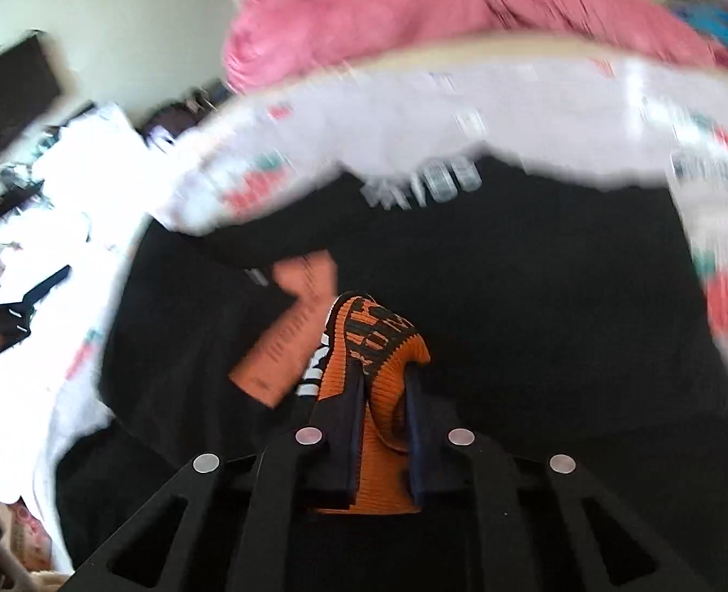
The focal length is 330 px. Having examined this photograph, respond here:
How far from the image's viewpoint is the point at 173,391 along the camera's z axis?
0.590ft

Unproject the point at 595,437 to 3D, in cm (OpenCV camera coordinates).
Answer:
(9.5, 6.0, 10.4)

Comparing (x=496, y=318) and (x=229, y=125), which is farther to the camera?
(x=229, y=125)

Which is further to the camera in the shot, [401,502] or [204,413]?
[204,413]

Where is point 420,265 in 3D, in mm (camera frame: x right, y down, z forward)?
(34, -18, 196)

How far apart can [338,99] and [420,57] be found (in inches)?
14.63

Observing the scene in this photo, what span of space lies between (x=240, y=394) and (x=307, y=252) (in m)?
0.112

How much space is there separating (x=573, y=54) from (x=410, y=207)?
0.659m

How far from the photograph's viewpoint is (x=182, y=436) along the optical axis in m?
0.161

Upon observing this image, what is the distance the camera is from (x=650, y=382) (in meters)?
0.104

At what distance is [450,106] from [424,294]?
292 millimetres

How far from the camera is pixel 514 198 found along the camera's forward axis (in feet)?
0.673

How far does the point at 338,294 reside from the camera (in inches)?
8.04

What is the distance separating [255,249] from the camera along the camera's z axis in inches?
10.09

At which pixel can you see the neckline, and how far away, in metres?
(430, 181), 0.244 metres

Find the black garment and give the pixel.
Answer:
(522, 313)

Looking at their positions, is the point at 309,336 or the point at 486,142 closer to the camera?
the point at 309,336

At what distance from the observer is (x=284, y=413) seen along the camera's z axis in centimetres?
15.9

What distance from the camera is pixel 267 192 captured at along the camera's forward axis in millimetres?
345
